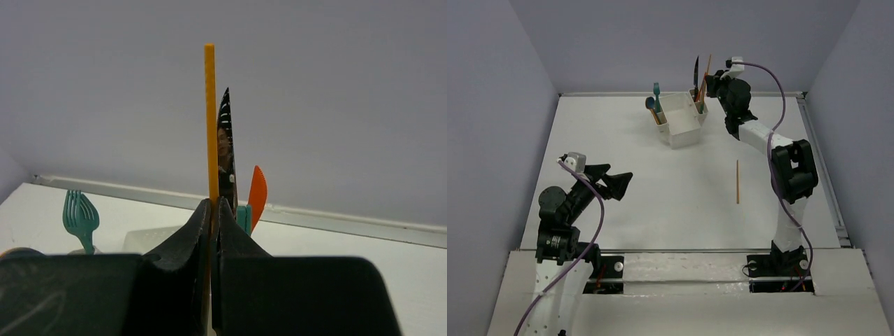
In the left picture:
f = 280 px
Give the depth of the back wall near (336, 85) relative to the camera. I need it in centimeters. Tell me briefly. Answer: Relative to the camera, the back wall near (336, 85) sits at a depth of 27 cm.
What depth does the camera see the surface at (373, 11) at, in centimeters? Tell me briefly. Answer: The surface at (373, 11) has a depth from the camera of 22 cm.
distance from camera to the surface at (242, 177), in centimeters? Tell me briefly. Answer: Looking through the camera, the surface at (242, 177) is about 44 cm away.
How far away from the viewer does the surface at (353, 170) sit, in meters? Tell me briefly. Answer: The surface at (353, 170) lies at roughly 0.35 m from the camera.
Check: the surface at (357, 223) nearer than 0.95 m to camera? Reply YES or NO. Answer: YES
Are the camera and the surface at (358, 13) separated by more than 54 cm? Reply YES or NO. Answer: NO
